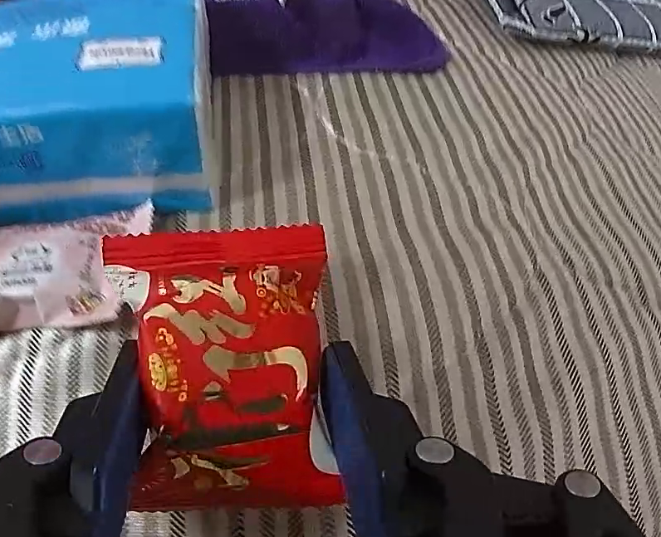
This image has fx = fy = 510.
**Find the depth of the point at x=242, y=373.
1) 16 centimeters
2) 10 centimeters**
2

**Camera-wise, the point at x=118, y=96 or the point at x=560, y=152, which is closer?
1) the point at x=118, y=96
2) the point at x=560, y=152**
1

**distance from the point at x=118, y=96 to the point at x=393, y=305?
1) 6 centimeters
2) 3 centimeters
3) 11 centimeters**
3

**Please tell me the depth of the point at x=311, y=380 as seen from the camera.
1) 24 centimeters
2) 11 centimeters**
2

